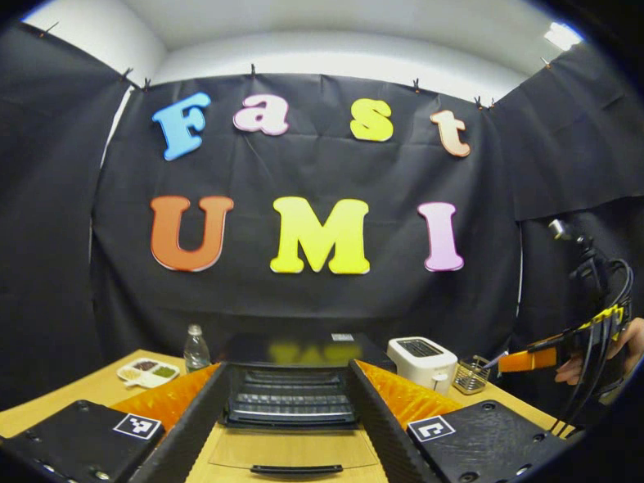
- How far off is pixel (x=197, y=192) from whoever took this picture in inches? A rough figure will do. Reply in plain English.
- The scene depth at pixel (x=197, y=192) is 33 inches.
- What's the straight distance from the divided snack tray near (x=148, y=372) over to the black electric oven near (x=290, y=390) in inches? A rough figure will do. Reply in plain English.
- In the real scene, the divided snack tray near (x=148, y=372) and the black electric oven near (x=290, y=390) are separated by 15 inches, point to point.
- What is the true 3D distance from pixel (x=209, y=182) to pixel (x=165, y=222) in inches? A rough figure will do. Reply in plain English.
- The estimated distance from pixel (x=165, y=222) to pixel (x=209, y=182) is 9 inches.
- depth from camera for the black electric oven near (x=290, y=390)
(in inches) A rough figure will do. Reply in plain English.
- The black electric oven near (x=290, y=390) appears at a camera distance of 19 inches.
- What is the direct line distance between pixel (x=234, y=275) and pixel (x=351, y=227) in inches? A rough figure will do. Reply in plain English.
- Between pixel (x=234, y=275) and pixel (x=351, y=227), the distance is 17 inches.
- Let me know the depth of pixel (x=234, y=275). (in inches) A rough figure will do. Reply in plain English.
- The depth of pixel (x=234, y=275) is 31 inches.
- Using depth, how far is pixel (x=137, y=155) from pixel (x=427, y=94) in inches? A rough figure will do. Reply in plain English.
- The estimated distance from pixel (x=427, y=94) to pixel (x=137, y=155) is 53 inches.
